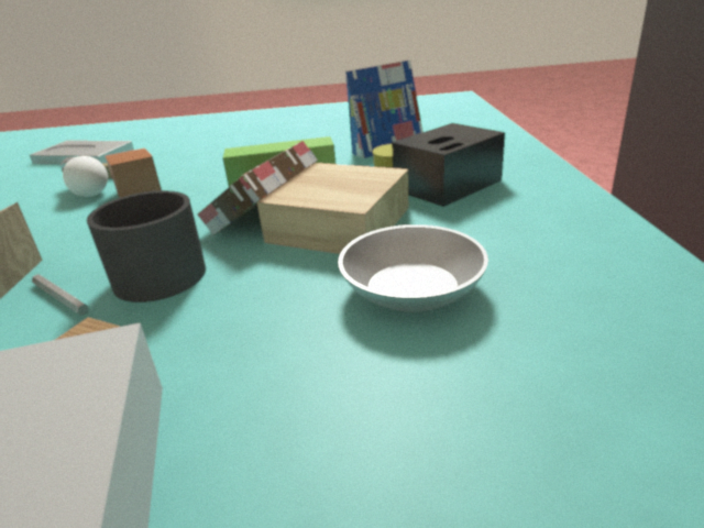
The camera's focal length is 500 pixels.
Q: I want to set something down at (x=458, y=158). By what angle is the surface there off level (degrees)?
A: 90
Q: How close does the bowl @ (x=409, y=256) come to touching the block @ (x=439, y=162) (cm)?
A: 9.7
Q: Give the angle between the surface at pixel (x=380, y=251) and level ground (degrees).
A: 49
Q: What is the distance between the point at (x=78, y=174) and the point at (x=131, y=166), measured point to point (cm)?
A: 6.1
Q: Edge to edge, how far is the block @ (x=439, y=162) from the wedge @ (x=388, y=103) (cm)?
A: 10.0
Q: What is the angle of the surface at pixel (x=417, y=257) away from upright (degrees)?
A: 51
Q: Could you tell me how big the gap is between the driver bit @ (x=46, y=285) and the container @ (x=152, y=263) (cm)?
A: 2.0
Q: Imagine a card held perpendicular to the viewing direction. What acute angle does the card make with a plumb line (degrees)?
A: 29
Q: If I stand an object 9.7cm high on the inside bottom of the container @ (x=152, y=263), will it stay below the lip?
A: No
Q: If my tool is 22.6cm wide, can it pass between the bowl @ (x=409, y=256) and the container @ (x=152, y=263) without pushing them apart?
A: No
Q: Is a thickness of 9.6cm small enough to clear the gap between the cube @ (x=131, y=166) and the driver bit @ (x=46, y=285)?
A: Yes
